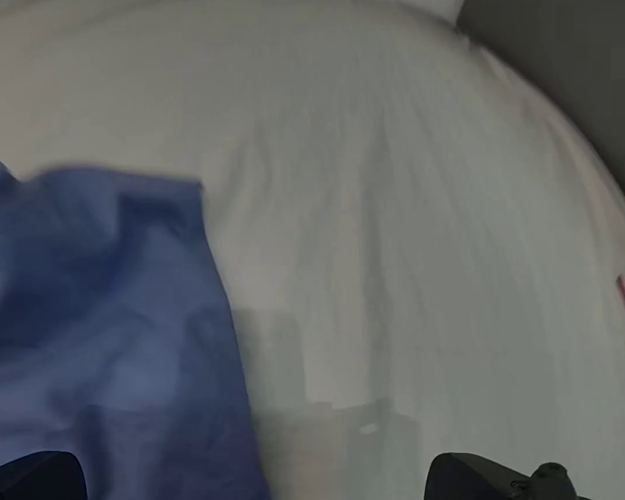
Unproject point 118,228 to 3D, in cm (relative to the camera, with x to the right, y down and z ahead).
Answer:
(-10.0, -1.4, 15.2)

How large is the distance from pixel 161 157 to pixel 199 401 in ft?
0.501

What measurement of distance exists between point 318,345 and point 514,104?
0.589m

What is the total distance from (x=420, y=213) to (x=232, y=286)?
0.141 meters

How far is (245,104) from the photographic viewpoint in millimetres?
249

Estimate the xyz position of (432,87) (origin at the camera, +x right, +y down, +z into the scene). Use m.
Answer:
(0.160, -0.212, 0.389)

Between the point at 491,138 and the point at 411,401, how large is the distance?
33.5 cm

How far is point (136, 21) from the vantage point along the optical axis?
33.3 cm

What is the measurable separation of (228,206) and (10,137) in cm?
19.5

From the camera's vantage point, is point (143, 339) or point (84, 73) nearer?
point (143, 339)

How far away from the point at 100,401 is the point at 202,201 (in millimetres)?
118

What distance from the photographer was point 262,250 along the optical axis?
0.561 feet

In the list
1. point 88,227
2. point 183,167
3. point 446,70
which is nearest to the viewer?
point 88,227

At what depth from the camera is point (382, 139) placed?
0.268 meters

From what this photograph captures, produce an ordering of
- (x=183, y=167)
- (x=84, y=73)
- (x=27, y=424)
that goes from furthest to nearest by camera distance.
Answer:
1. (x=84, y=73)
2. (x=183, y=167)
3. (x=27, y=424)

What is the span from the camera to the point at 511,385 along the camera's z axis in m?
0.169

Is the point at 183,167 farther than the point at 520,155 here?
No

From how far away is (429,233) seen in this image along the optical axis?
0.707ft

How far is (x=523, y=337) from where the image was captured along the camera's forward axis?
19.2cm

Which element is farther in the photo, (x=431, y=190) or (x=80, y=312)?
(x=431, y=190)

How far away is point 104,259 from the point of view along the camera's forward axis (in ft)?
0.467

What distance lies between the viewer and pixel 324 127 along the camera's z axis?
0.254 meters

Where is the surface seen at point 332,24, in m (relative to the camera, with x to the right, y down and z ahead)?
(0.044, -0.353, 0.450)
